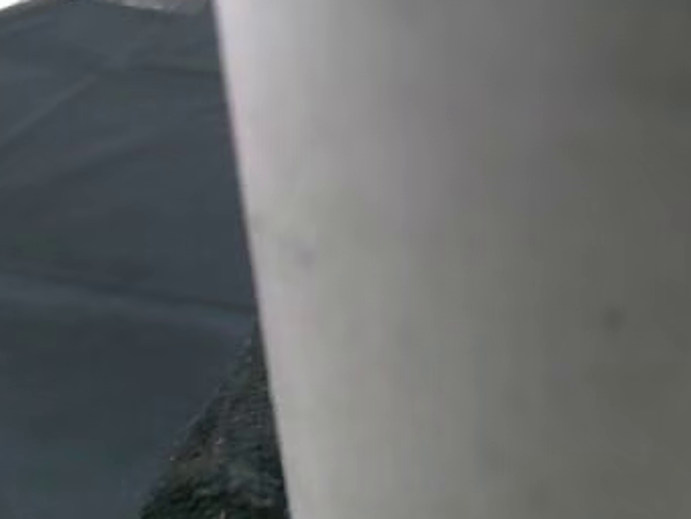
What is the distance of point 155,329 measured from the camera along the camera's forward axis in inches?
13.54

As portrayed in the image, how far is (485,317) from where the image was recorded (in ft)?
0.16

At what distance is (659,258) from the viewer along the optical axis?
43mm

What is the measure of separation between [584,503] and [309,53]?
3.2cm

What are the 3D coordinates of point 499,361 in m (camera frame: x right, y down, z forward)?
(0.009, 0.006, 0.049)

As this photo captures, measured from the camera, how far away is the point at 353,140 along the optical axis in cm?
4.8

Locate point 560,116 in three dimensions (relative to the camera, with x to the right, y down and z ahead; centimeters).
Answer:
(1.1, -0.7, 4.1)

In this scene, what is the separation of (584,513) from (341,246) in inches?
0.89

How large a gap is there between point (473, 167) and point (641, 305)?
1.2 cm

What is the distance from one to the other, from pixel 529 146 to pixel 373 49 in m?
0.01

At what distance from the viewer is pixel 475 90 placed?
1.66 inches

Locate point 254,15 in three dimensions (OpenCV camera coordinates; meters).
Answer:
(-0.006, -0.015, 0.051)

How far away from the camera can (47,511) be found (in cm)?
28.2

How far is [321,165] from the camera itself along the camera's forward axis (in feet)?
0.17

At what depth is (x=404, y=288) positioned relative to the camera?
0.163 feet

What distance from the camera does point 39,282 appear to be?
376 millimetres

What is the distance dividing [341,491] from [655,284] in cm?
2.9

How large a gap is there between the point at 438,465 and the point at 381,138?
0.071 ft
